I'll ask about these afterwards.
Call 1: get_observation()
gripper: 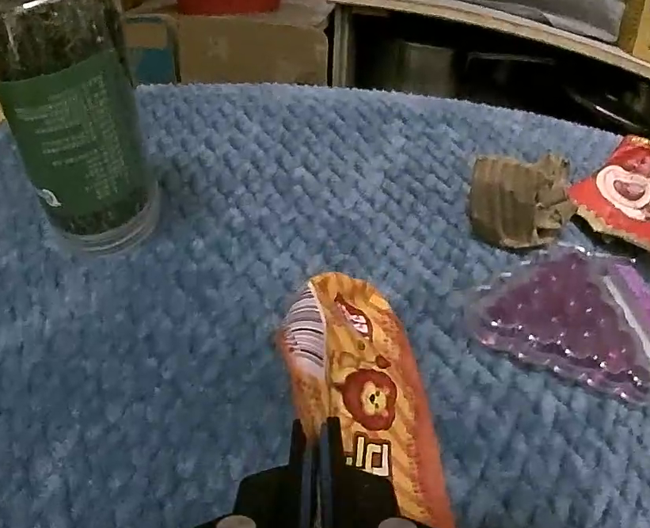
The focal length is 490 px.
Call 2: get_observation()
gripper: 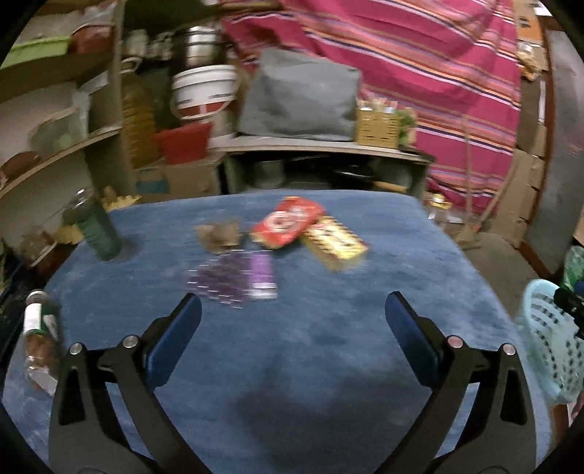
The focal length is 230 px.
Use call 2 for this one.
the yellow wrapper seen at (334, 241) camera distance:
0.295 m
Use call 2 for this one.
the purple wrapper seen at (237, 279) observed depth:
0.260 m
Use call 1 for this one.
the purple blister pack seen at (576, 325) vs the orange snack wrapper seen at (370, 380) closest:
The orange snack wrapper
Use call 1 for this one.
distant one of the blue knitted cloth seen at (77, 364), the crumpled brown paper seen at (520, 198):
The crumpled brown paper
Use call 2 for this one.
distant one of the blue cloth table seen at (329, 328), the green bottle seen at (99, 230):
The green bottle
